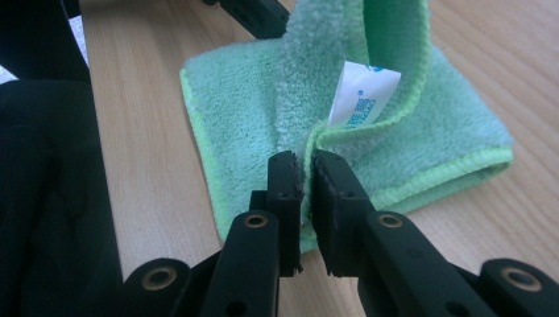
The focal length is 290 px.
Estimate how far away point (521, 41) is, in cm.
16.0
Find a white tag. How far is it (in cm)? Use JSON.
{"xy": [367, 82], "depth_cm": 9.4}
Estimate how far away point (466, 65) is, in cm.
15.8
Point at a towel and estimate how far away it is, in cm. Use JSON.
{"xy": [431, 148], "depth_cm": 11.6}
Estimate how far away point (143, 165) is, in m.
0.158
